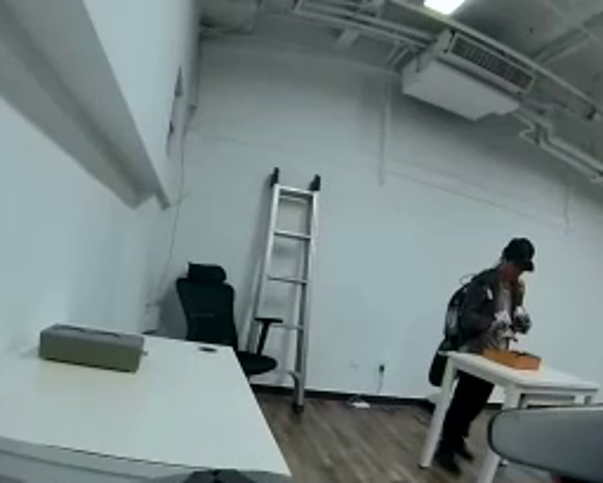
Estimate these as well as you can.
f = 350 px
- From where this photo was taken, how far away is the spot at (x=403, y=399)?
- 3.35 m
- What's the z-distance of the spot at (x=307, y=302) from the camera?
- 2.86 m
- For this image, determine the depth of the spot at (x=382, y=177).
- 3.43 m
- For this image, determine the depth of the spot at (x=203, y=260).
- 2.87 m
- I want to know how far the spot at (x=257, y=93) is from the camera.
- 3.14 m
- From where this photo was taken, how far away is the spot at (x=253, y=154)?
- 3.08 m
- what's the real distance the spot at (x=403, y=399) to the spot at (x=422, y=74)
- 2.97 m
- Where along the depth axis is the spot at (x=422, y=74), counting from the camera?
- 3.03 m
